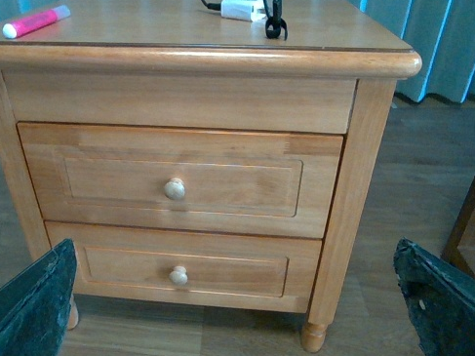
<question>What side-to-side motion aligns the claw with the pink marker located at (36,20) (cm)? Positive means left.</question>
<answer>19.5</answer>
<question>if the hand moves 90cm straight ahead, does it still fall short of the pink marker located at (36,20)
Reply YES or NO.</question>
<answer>NO.</answer>
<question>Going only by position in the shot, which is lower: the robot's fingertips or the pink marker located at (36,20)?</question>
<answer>The robot's fingertips.</answer>
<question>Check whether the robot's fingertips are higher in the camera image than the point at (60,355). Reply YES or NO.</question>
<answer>YES.</answer>
